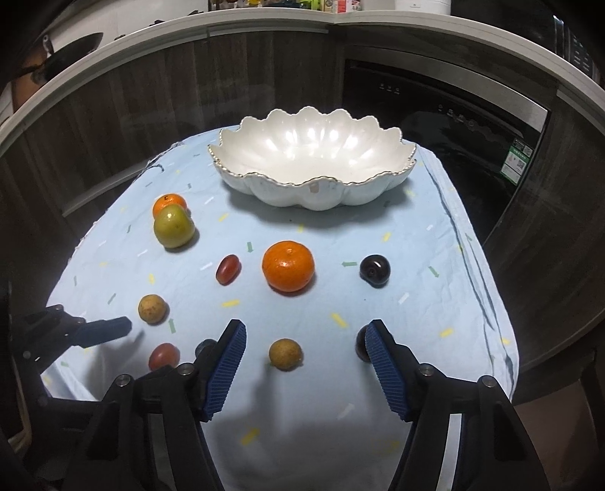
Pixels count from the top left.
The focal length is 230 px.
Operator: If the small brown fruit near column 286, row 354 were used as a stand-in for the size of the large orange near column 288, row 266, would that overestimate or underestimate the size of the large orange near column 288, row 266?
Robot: Underestimate
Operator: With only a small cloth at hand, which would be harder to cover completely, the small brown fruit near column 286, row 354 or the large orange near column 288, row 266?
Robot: The large orange
